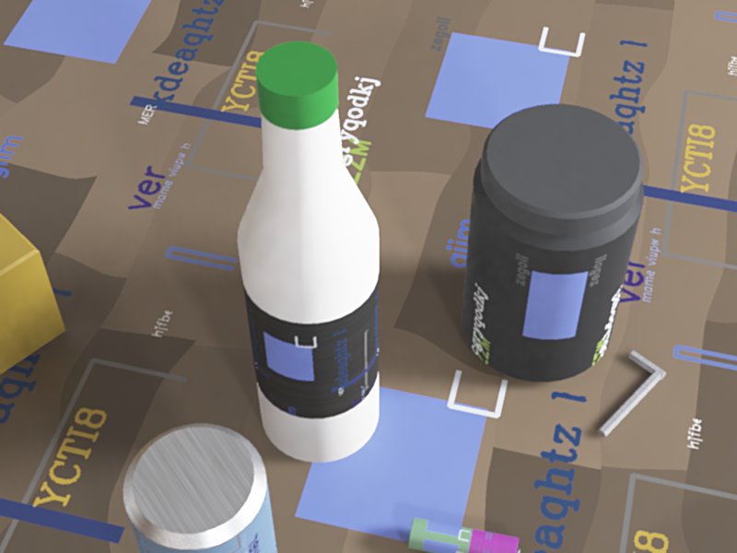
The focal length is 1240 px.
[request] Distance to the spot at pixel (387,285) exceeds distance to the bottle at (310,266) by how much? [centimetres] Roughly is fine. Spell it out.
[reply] eighteen centimetres
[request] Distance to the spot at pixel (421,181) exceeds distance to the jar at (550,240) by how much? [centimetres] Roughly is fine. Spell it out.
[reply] eighteen centimetres
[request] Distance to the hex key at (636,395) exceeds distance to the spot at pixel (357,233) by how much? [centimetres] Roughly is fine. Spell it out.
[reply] thirteen centimetres
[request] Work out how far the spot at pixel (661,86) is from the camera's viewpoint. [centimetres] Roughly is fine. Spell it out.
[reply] seventy-eight centimetres
